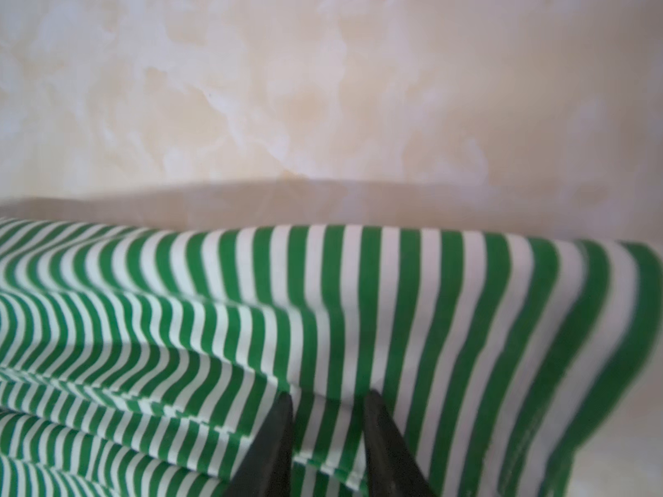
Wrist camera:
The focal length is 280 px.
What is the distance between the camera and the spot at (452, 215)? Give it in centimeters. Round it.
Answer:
Approximately 8cm.
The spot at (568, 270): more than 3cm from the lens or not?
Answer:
Yep.
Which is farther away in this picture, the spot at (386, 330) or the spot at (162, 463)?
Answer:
The spot at (162, 463).
